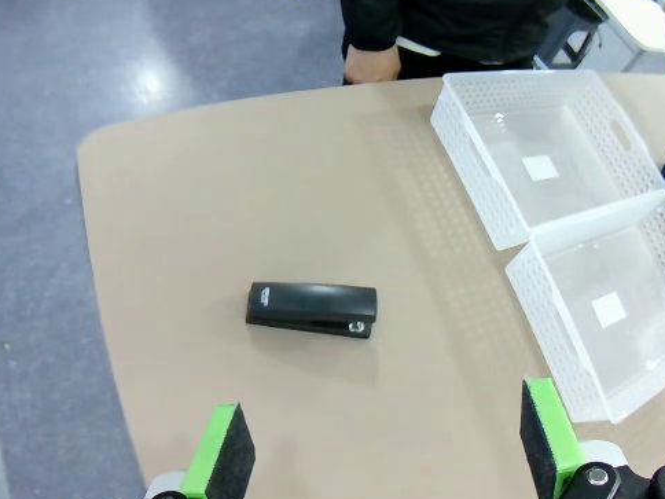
A string stretched from the spot at (40, 367) to the spot at (52, 138) would measure 77.6 cm.
A string stretched from the spot at (237, 55) to the spot at (300, 385) would measure 164.4 cm.
A string stretched from the spot at (133, 85) to the spot at (172, 179) would measure 137.2 cm.
Relative to the camera, the spot at (634, 459) sits at a depth of 48.1 cm.
